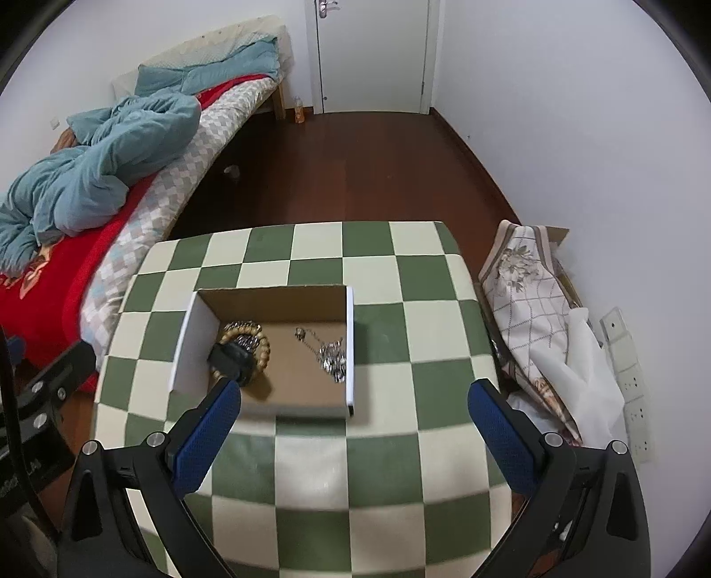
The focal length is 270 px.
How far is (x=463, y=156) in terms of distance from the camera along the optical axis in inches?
56.38

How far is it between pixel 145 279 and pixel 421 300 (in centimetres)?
45.3

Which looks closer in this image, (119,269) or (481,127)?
(119,269)

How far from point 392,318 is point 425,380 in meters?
0.087

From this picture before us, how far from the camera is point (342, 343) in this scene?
0.316m

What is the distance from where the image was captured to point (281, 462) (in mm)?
244

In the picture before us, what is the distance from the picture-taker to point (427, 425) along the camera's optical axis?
264 millimetres

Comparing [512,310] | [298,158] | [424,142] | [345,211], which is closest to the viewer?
[512,310]

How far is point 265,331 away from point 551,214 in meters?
0.994

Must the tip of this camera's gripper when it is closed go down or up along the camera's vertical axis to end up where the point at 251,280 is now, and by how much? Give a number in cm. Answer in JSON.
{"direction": "up", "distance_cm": 6.7}

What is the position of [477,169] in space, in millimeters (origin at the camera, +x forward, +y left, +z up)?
(1289, -687, 740)

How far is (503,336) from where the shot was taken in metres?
0.612

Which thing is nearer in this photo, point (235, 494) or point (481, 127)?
point (235, 494)

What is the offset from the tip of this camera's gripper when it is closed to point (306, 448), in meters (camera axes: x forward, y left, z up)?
(0.124, 0.050, -0.115)

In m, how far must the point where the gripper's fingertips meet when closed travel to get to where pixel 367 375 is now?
0.174

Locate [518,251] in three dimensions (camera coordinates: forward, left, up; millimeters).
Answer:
(612, -428, 130)

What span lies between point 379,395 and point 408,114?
2277mm

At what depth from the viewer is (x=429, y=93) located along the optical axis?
1.654m

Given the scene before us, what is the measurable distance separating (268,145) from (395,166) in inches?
33.64

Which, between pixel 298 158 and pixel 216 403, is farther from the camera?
pixel 298 158

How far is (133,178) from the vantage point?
458 millimetres

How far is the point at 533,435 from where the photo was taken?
0.221ft

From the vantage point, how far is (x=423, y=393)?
0.284 metres

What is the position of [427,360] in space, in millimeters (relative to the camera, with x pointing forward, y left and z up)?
(304, -85, -68)

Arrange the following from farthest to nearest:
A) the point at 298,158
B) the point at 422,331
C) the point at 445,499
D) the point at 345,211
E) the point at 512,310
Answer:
the point at 298,158, the point at 345,211, the point at 512,310, the point at 422,331, the point at 445,499

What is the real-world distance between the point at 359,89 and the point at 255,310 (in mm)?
2129

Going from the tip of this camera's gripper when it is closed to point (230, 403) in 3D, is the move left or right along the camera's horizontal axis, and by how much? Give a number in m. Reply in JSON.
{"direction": "left", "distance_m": 0.052}
